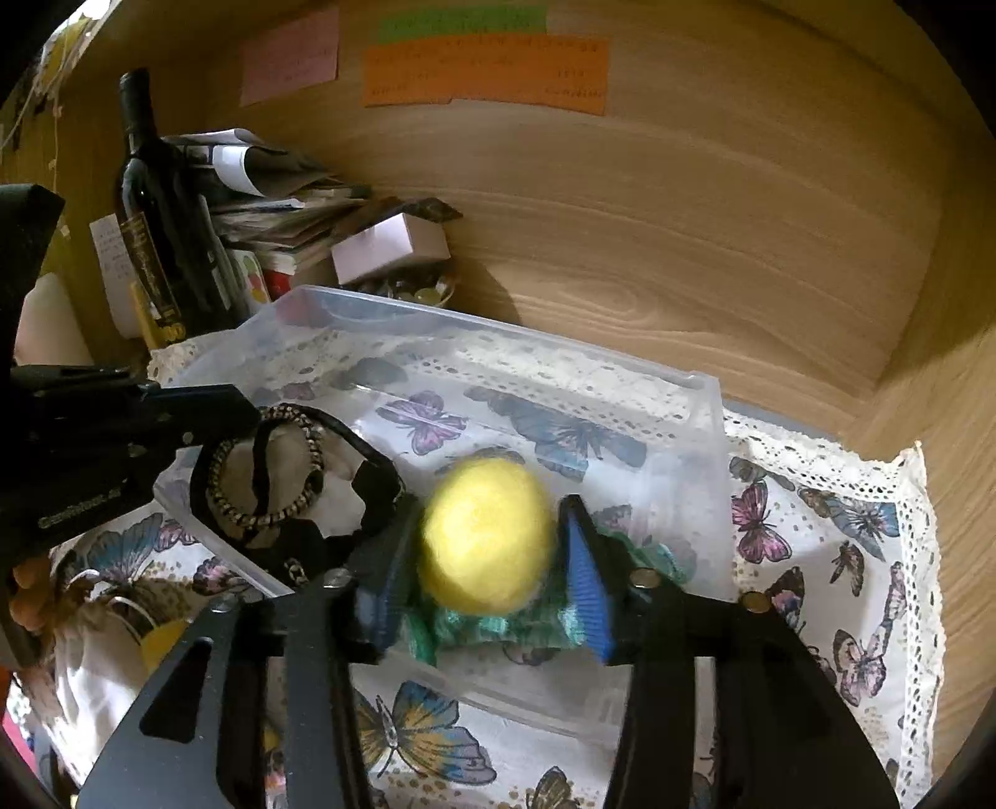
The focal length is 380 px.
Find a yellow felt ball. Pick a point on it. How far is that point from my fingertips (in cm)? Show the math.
Where the fingertips would meet: at (492, 519), depth ≈ 12.9 cm
Yellow felt ball: at (489, 536), depth ≈ 9.1 cm
Ahead = object depth − fingertip depth = 9.1 − 12.9 = -3.8 cm
Right of the fingertips ≈ -0.1 cm
Down from the fingertips ≈ -0.6 cm
Distance = √(ahead² + right² + down²) = √((-3.8)² + (-0.1)² + (-0.6)²) = 3.8 cm
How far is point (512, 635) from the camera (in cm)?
10.7
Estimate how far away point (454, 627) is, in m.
0.106
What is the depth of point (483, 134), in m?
0.243
